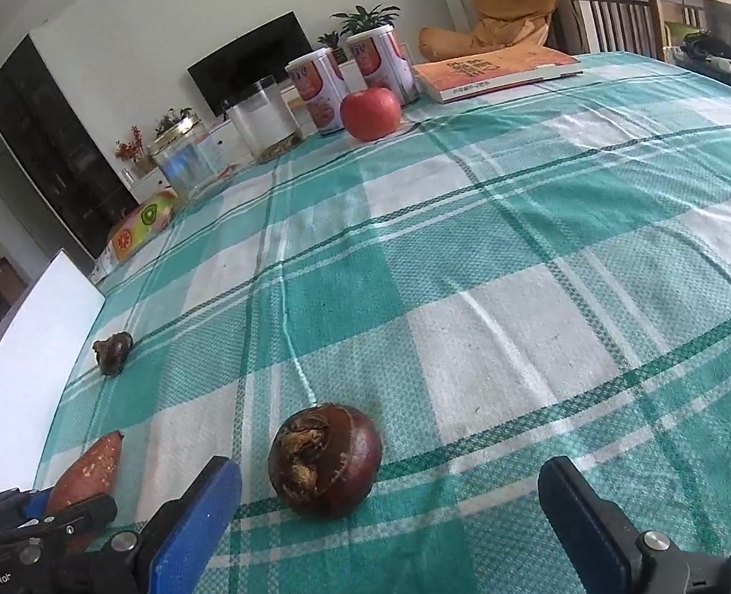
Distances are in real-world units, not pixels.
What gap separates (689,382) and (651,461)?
0.037 m

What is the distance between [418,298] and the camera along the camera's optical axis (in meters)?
0.193

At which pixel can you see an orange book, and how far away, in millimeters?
(494, 73), 399 millimeters

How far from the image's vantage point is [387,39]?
41.3 cm

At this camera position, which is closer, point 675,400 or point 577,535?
point 577,535

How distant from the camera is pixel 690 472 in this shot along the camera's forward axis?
0.082m

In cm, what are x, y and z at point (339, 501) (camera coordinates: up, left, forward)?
(-6.7, 0.9, 11.3)

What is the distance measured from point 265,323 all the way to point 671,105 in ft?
1.412

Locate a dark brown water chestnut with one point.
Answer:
[325, 459]

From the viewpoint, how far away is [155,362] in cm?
25.9

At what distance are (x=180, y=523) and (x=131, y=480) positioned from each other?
0.161 m

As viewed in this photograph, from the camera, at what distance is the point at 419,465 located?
0.129 metres

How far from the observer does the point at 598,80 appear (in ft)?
1.158

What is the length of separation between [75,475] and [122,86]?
324.0 cm

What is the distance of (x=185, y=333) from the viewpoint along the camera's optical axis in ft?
0.873

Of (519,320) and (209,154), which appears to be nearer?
(519,320)

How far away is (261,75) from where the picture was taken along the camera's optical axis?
2392mm

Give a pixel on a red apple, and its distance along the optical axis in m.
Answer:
[371,113], 0.377 m

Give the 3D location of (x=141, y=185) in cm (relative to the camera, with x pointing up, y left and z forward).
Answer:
(96.8, 181.2, 263.0)

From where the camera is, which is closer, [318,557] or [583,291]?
[318,557]
